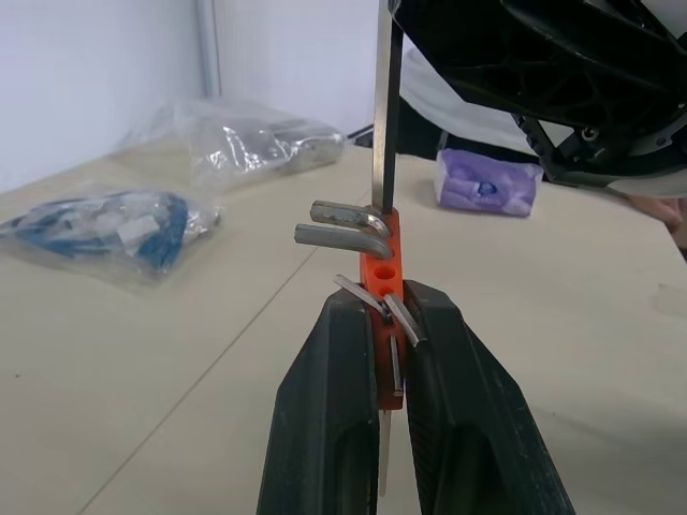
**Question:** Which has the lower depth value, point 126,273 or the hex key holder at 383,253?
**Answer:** The hex key holder at 383,253.

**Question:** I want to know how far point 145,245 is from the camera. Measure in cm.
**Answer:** 39.0 centimeters.

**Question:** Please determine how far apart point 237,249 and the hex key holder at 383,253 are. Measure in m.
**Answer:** 0.369 meters.

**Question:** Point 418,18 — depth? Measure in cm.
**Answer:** 6.9 centimeters.

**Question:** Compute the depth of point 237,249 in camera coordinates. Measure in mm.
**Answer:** 439 millimeters.

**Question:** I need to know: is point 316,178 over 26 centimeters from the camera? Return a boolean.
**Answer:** True

